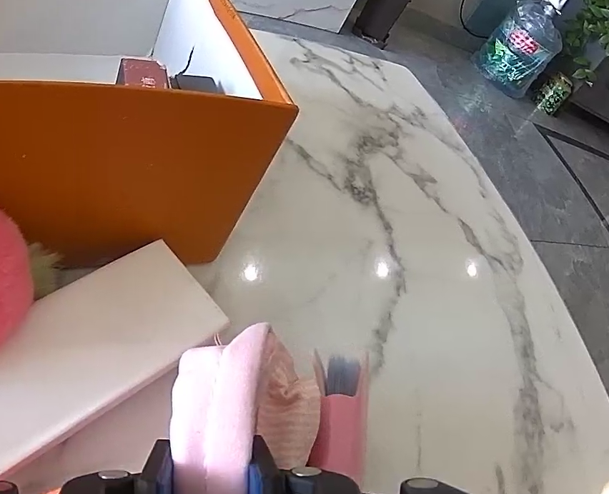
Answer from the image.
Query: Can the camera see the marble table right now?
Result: yep
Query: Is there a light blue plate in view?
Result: nope
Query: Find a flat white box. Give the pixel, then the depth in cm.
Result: x=61, y=361, 20.2 centimetres
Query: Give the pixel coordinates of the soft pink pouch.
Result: x=214, y=412
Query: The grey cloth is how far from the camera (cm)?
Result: I'd need a view that shows the grey cloth, and this one doesn't.
